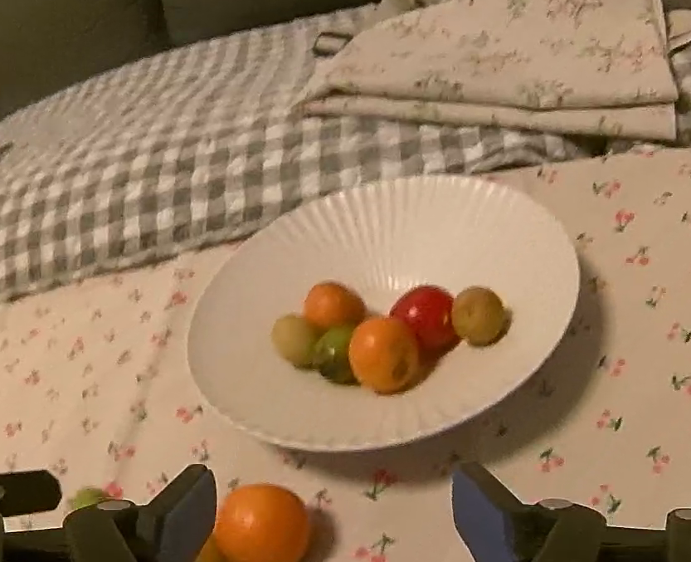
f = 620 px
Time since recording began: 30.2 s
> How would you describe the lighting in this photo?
Dim and warm
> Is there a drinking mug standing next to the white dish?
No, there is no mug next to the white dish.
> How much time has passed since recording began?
30.2 seconds
> The orange citrus fruit at (262,526): less than 20 inches from camera?
yes
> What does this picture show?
A white ridged bowl holding several small colorful fruits sits on a cherry-patterned cloth, with more fruit near the gripper fingers and checked fabric behind.
> Along the viewing direction, how far away is the spot at (395,310)? I need it in inches.
around 12.6 inches
